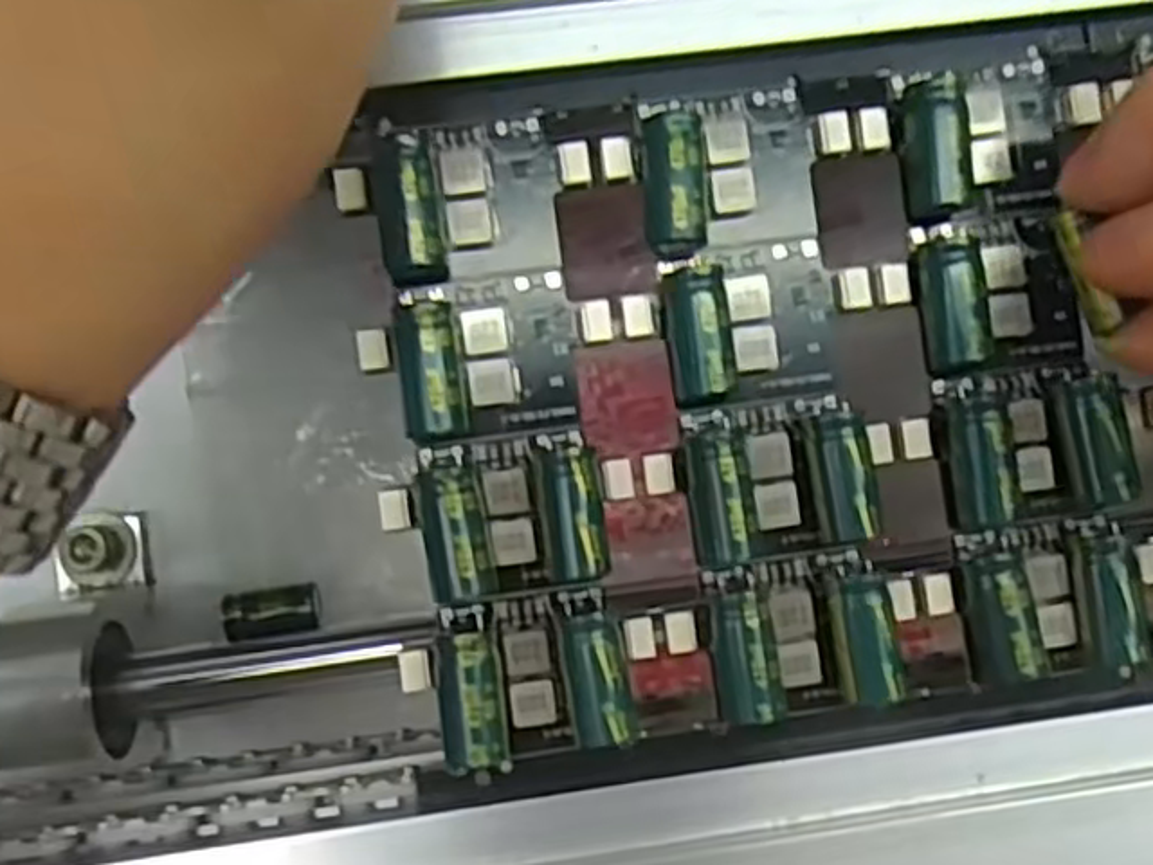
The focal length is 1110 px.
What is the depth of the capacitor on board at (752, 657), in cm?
17.4
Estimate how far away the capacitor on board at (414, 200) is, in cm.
17.3
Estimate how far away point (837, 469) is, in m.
0.173
